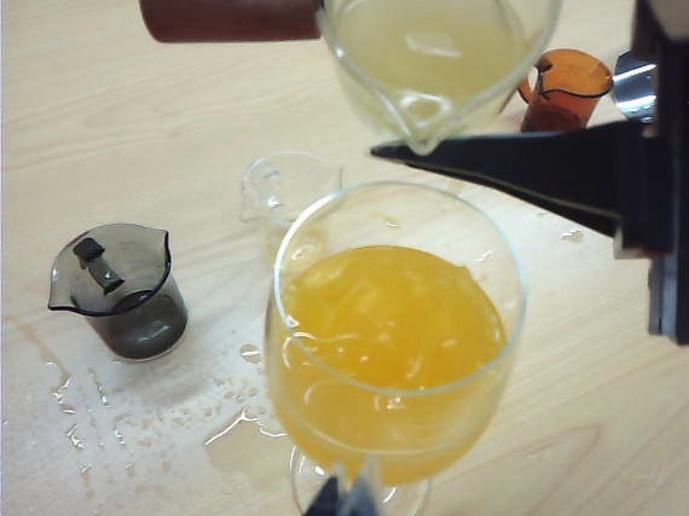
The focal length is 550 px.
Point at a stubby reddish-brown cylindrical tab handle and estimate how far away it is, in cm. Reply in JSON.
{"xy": [175, 13], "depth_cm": 14.1}
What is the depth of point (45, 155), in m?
0.41
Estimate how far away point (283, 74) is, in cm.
48.3
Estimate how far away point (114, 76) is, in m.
0.46
